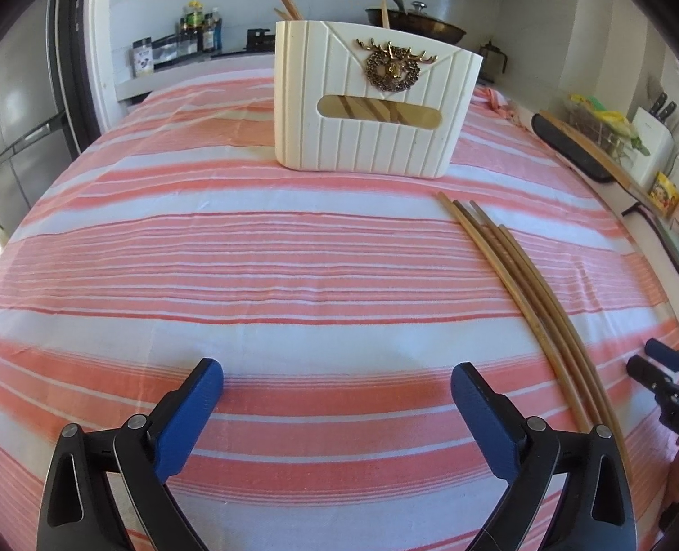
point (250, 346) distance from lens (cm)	11.7
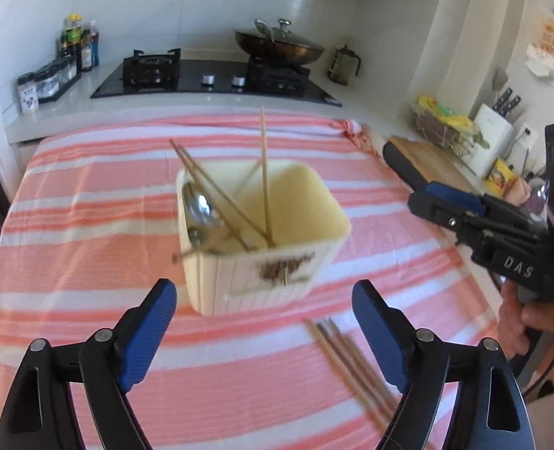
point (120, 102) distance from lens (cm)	47.8
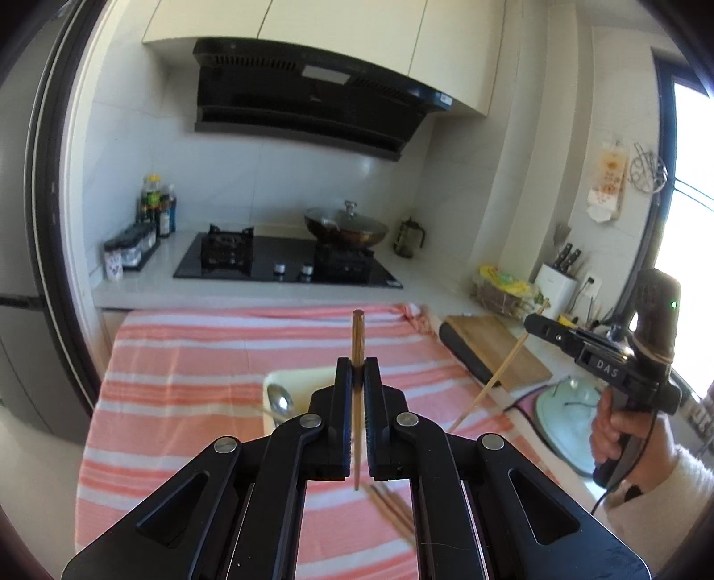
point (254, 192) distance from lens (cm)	107.6
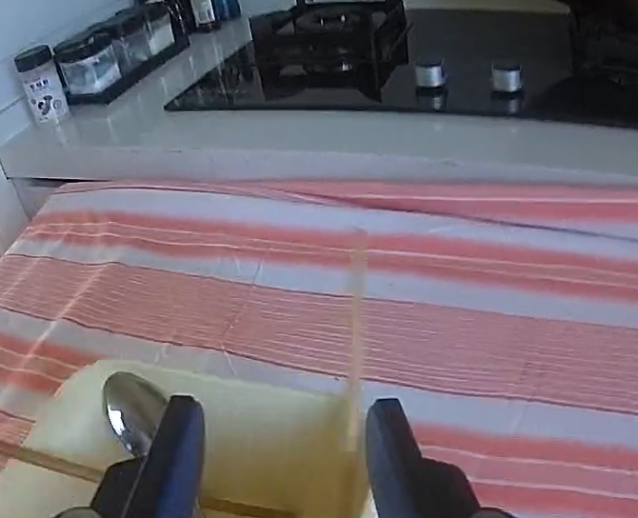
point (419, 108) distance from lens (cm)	61.4
